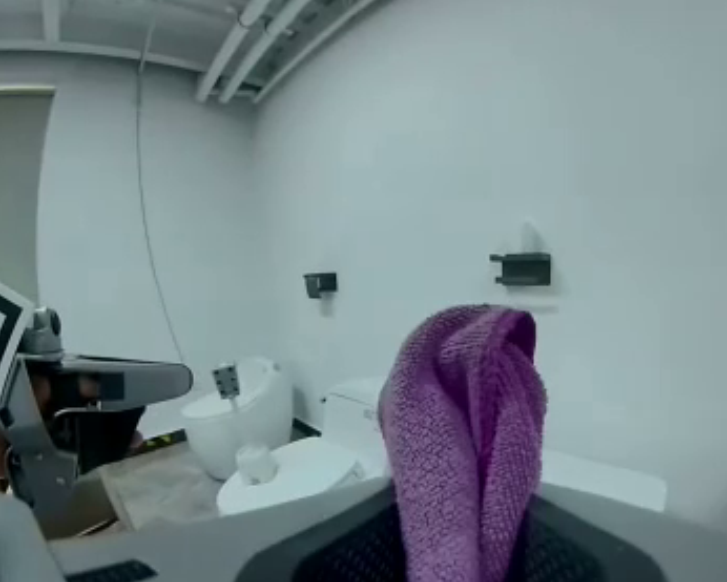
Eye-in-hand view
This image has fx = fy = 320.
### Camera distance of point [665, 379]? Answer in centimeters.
Approximately 52.6cm.

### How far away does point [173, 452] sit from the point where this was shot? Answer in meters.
It's roughly 1.946m from the lens.

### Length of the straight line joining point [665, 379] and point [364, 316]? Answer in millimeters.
It's about 1175mm.

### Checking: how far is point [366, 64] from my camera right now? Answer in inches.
Roughly 54.8in from the viewpoint.

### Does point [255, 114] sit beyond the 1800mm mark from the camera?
yes

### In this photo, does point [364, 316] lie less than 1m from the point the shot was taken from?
no

